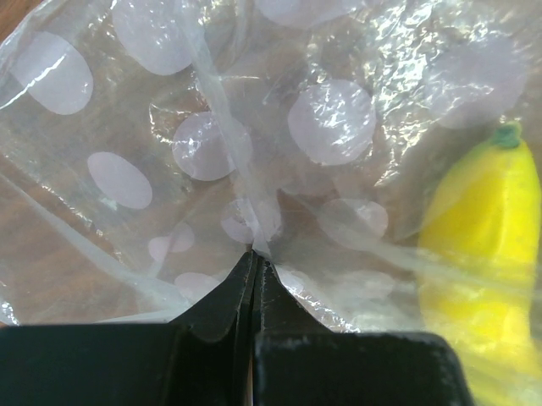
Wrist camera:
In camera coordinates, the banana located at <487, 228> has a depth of 97 millimeters.
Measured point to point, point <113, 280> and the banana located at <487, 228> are 165 millimeters apart.
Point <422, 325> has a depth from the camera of 131 millimeters.
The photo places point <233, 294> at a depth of 95 millimeters.
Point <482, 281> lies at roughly 107 millimeters from the camera.
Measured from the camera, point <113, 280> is 167 millimeters away.
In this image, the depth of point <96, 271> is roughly 167 millimeters.
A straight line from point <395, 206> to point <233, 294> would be 60 millimeters long.
